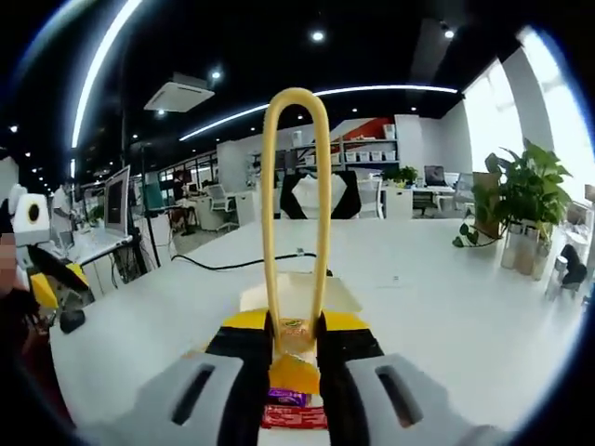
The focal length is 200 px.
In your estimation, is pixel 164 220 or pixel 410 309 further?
pixel 164 220

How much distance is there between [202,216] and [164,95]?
2.612m

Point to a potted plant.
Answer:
(522, 190)

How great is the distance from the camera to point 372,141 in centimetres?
417.2

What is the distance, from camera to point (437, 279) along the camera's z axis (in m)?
0.348

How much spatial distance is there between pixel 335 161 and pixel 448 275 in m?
4.620

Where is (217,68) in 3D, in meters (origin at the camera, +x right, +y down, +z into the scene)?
(-1.178, -2.326, 2.105)

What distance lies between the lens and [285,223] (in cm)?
102.1

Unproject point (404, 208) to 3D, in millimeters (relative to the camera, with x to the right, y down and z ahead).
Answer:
(1475, -179, 2335)

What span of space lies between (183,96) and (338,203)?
290.7 cm

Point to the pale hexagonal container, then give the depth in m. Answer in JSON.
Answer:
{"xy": [338, 294], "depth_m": 0.336}

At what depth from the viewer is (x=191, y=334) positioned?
10.53 inches

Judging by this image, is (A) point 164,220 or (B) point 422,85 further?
(B) point 422,85

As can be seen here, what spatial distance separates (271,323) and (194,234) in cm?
430.2

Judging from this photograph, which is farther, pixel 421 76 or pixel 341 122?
pixel 341 122

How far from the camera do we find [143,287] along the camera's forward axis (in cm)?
40.6

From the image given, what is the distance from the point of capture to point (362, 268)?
18.47 inches

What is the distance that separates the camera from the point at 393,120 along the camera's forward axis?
3.953 metres

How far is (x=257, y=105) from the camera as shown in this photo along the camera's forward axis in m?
3.551
